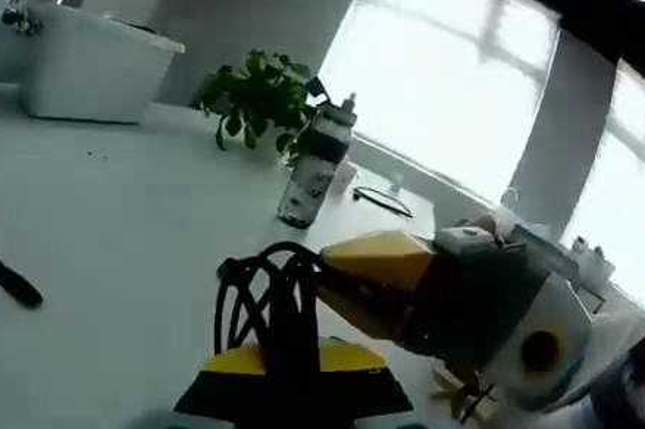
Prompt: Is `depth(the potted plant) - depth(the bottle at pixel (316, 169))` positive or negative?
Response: positive

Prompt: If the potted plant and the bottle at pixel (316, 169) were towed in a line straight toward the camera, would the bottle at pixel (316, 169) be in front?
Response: yes

